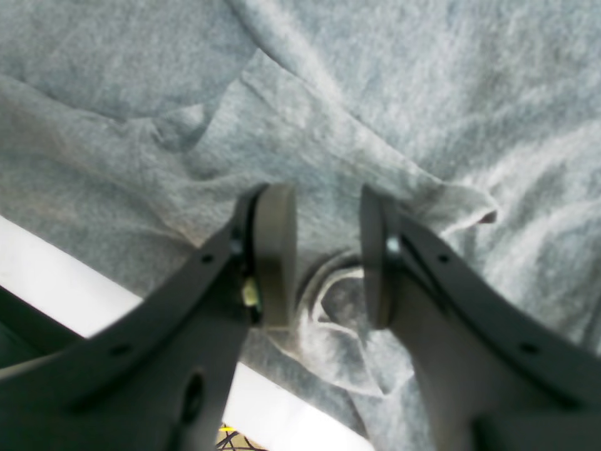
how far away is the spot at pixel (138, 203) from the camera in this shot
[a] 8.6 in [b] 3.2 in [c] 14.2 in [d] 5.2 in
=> [a]
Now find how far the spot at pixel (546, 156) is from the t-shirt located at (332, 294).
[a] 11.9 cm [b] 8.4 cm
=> [a]
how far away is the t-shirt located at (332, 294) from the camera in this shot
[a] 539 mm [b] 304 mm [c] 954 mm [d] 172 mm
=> [d]
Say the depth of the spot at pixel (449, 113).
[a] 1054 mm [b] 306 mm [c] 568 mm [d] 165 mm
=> [d]
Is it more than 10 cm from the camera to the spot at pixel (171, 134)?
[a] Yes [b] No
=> [a]
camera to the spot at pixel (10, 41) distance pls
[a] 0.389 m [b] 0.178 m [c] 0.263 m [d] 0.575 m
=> [c]
